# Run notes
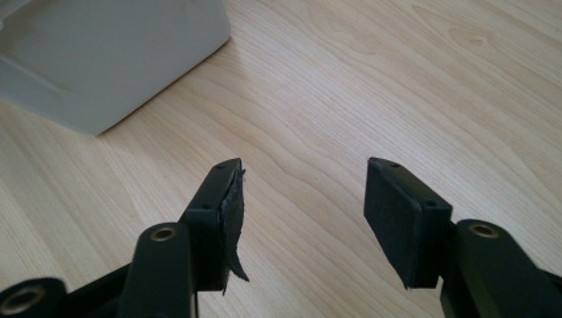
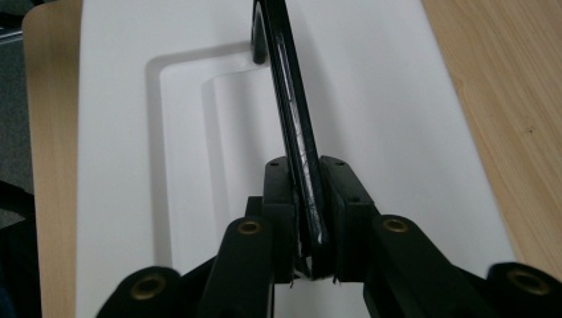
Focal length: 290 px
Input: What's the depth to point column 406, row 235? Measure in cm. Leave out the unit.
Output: 6.8
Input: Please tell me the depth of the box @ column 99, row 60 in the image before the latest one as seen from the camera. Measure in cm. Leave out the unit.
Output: 19.0
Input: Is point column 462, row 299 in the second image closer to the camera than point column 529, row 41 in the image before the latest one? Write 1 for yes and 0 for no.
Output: 1
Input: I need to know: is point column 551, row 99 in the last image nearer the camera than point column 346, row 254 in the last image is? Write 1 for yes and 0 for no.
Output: 0
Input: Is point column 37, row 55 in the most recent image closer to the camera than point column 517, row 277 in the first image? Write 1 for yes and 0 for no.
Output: 0
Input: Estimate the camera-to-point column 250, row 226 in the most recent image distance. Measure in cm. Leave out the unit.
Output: 7.3
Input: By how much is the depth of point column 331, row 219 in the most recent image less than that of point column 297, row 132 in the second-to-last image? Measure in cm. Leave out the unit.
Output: 14.8
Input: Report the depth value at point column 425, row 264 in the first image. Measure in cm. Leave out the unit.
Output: 7.4
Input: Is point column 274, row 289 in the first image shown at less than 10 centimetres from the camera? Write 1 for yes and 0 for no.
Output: 0
